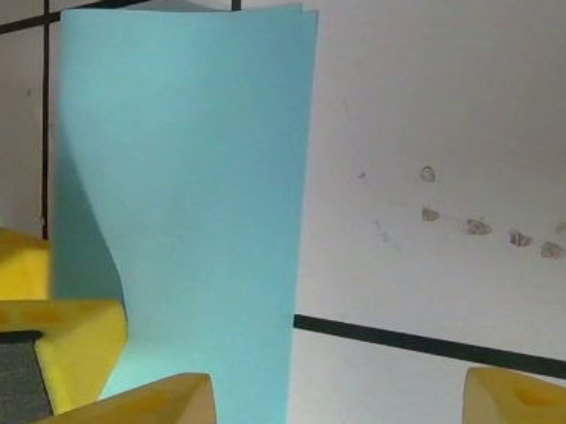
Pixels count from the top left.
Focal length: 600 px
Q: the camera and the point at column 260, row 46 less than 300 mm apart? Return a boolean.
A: true
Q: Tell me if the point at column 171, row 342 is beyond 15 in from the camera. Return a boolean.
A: false
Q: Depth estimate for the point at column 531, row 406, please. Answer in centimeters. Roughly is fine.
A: Approximately 8 cm.
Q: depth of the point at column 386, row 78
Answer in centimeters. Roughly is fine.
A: Its depth is about 15 cm.
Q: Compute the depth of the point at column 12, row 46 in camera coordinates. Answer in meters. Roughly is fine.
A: 0.25 m.
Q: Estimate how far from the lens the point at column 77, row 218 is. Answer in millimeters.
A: Roughly 224 mm from the viewpoint.
